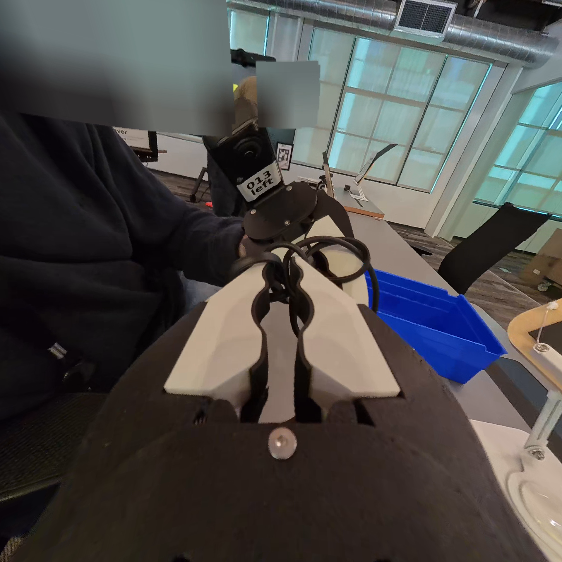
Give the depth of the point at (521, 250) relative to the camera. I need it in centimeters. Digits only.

466.3

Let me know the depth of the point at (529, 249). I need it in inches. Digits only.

180.3

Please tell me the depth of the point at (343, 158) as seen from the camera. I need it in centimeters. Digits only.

472.0

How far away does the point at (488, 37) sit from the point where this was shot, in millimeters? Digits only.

3154

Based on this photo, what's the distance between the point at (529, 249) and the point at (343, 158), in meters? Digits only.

4.028

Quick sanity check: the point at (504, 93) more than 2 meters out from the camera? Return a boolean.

True

